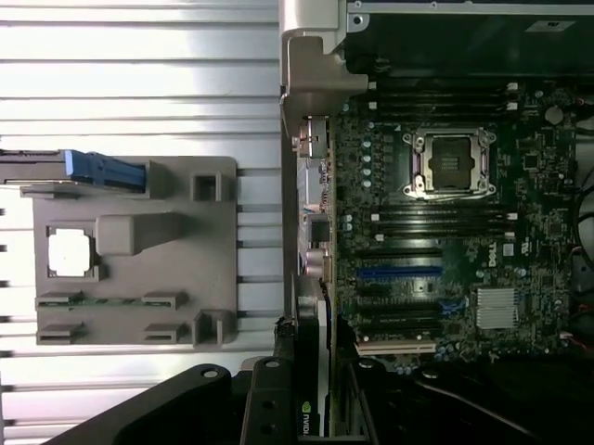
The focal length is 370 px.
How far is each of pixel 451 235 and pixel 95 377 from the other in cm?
42.6

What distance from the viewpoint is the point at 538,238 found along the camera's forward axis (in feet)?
1.315

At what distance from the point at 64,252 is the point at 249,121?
239mm

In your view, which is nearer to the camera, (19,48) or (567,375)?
(567,375)

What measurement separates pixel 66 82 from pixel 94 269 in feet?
0.675

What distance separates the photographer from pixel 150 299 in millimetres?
377

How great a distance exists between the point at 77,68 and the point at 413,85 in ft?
1.190

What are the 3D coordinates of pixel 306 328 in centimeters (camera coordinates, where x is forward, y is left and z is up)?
(13.2, -0.4, -3.7)

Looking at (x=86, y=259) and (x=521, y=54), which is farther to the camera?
(x=86, y=259)

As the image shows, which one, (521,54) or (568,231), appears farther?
(568,231)

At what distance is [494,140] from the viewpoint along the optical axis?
39.1 cm

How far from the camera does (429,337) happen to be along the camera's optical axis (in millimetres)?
400

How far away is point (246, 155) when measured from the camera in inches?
15.83

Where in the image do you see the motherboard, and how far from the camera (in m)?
(548, 222), 0.400 m

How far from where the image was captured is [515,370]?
36.8cm

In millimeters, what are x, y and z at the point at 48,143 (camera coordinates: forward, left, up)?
(397, 272, 92)

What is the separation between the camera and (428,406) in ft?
0.313

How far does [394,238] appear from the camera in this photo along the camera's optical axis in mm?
393
